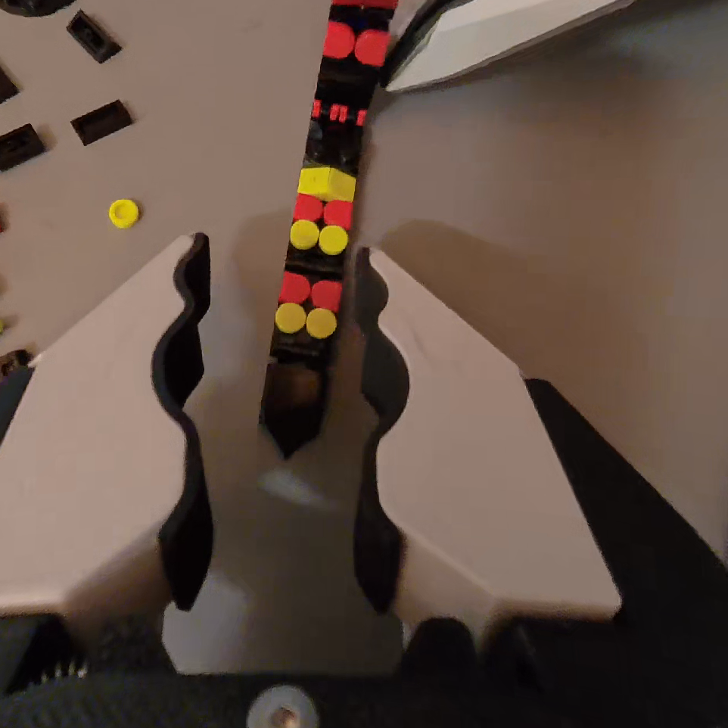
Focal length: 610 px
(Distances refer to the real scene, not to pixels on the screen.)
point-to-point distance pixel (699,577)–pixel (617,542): 8 mm
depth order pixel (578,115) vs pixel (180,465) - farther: Pixel (578,115)
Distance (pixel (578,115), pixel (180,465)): 179 mm
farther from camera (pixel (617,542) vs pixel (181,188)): Pixel (181,188)
